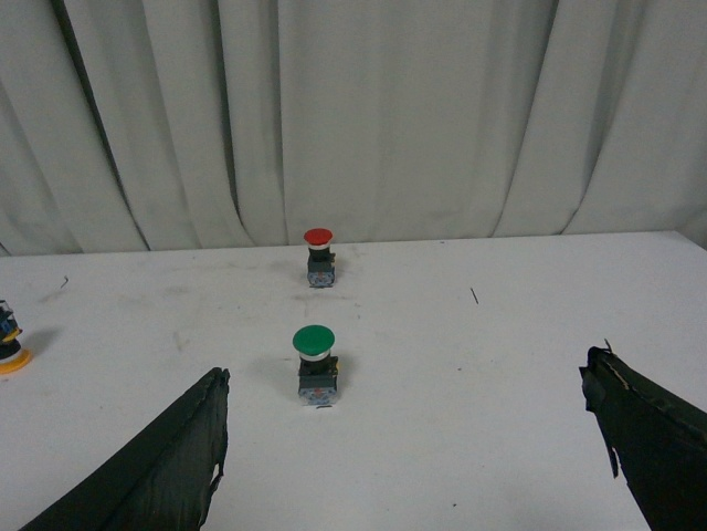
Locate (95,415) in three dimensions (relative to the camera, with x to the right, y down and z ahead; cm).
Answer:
(-25.5, 14.2, 42.9)

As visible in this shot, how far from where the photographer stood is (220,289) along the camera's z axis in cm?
61.7

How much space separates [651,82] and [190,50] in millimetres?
590

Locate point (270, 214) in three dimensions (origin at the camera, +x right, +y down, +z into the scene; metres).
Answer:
(-0.129, -0.087, 0.674)

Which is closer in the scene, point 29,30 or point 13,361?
point 13,361

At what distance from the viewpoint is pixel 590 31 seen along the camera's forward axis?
53.8 cm

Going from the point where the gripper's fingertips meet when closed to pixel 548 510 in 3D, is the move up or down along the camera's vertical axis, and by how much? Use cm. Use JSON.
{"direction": "down", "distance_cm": 16.2}

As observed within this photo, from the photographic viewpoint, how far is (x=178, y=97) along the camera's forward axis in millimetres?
556

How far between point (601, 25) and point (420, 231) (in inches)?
13.99

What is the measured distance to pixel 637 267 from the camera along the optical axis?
63.7cm

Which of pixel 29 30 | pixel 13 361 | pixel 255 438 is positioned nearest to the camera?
pixel 255 438

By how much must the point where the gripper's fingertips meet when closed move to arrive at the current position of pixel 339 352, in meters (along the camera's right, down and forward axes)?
(-0.024, 0.070, 0.398)

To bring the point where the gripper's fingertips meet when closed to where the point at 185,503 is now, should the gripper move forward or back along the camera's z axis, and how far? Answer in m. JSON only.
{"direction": "back", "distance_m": 0.020}

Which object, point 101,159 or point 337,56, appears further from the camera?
point 101,159

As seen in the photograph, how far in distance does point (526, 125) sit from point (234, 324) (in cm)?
48.0

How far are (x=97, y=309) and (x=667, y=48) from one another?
0.808 metres

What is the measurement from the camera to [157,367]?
1.591 feet

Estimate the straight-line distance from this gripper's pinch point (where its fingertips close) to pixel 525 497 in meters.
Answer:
0.318

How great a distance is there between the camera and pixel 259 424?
1.360 ft

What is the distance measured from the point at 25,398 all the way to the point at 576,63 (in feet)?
2.454

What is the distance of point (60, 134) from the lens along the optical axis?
0.593 meters

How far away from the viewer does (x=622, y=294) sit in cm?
58.2

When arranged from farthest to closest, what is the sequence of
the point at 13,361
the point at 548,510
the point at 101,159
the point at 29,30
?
the point at 101,159 → the point at 29,30 → the point at 13,361 → the point at 548,510

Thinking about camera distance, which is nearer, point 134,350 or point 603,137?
point 134,350

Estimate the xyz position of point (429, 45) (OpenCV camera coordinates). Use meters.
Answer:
(0.093, -0.278, 0.540)

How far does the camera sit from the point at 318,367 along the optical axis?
40.7 cm

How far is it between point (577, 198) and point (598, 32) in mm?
235
